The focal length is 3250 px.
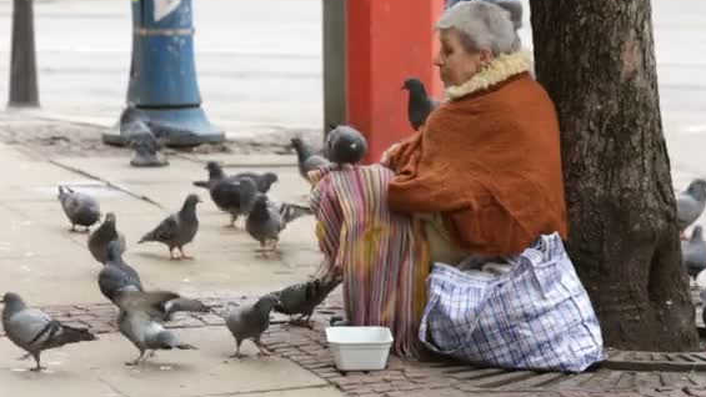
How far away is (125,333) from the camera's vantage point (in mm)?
12937

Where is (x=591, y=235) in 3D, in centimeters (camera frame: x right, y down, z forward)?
(99, 15, 1346)

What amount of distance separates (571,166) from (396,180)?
0.82 metres

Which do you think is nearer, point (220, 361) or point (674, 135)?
point (220, 361)

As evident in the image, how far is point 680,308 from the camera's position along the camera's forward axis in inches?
535

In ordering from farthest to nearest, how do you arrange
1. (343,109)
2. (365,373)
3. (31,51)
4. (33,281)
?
(31,51) → (343,109) → (33,281) → (365,373)

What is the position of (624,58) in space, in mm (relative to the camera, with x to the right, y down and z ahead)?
(1107, -574, 13271)

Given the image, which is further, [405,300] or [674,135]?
[674,135]

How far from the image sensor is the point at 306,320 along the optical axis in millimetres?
14381

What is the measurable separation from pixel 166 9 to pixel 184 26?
0.34 metres

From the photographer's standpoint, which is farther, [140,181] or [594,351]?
[140,181]

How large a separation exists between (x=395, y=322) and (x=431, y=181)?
69 centimetres

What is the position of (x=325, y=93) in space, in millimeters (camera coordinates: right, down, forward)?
(-201, -773, 23786)

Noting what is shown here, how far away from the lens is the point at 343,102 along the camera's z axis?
23.3 m

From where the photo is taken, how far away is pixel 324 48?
78.6 feet

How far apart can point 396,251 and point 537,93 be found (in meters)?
0.86

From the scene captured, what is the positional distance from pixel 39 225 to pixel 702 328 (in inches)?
218

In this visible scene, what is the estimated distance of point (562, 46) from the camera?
13395 millimetres

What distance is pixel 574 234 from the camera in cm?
1351

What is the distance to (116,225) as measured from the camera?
18570mm

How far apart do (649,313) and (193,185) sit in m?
8.15

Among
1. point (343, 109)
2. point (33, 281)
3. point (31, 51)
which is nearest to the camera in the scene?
point (33, 281)

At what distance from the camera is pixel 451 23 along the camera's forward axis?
13.1 metres
